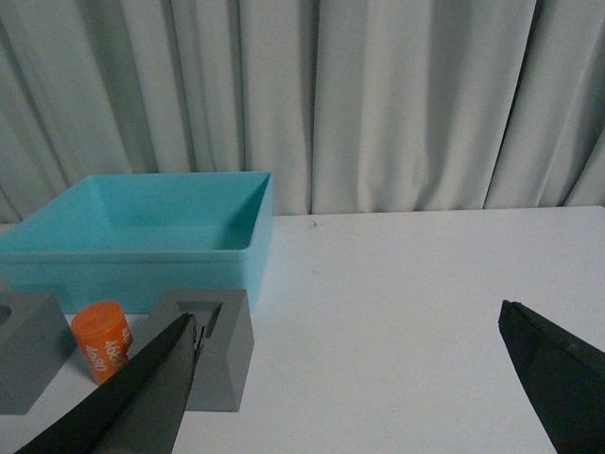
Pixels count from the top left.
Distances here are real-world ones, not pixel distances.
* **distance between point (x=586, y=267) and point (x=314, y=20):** 54.2 centimeters
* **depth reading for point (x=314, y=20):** 54.7 centimeters
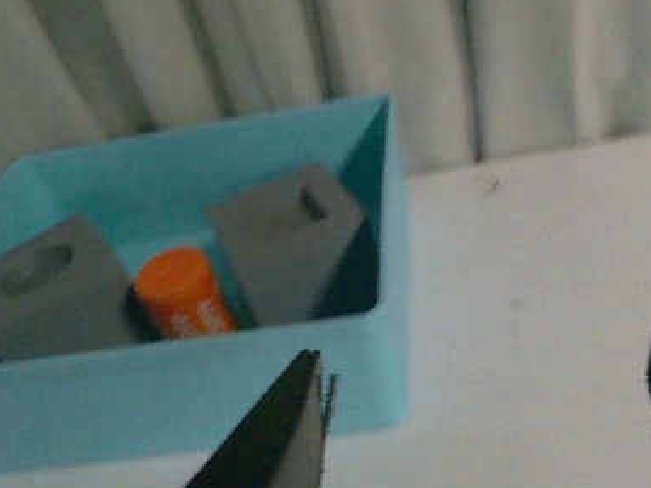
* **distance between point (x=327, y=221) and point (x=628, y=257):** 21.7 centimeters
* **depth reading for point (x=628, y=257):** 46.4 centimeters
